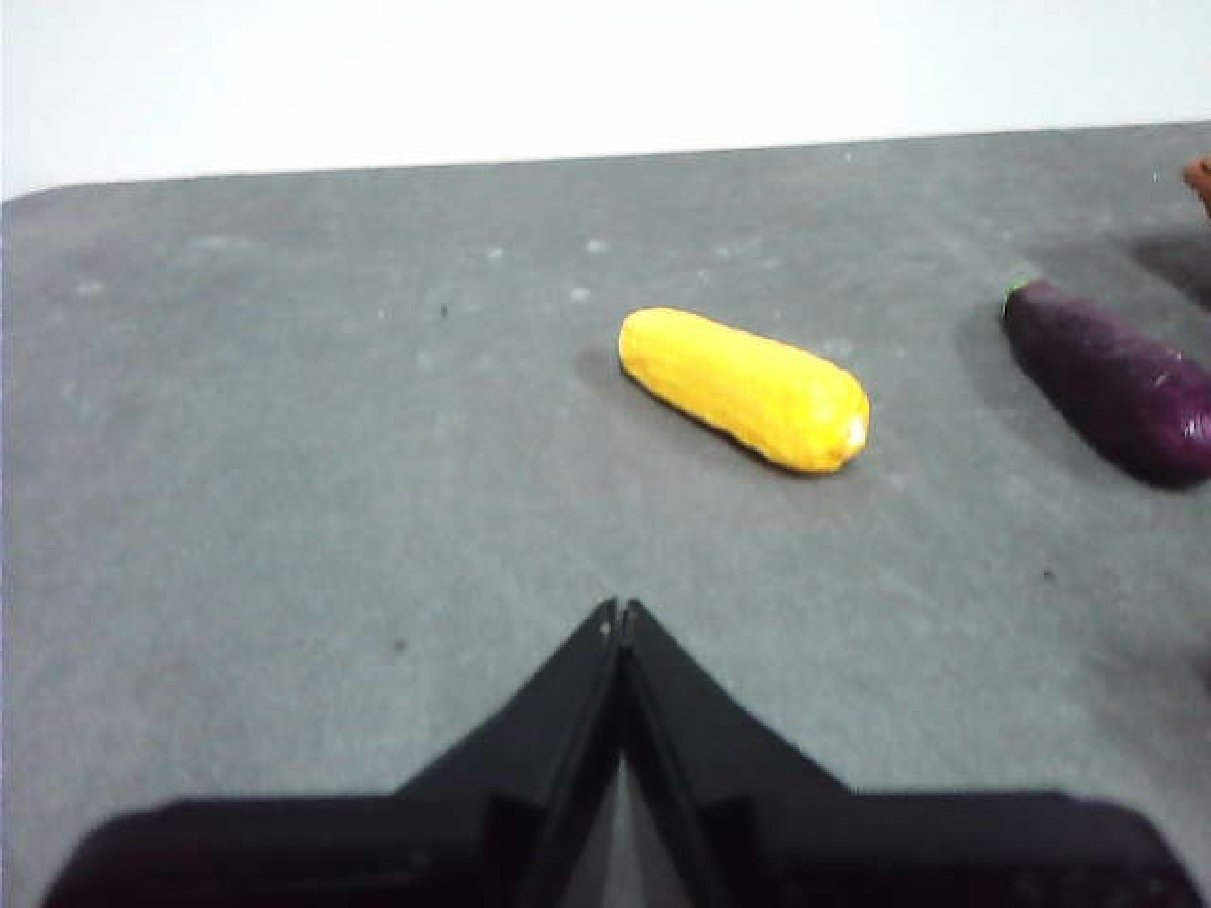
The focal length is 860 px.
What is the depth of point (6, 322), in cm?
47.2
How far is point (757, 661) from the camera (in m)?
0.266
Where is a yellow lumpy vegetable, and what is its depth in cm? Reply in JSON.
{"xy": [742, 388], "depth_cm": 34.7}
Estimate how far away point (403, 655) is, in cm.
27.1
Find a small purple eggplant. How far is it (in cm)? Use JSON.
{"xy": [1115, 379], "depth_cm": 34.6}
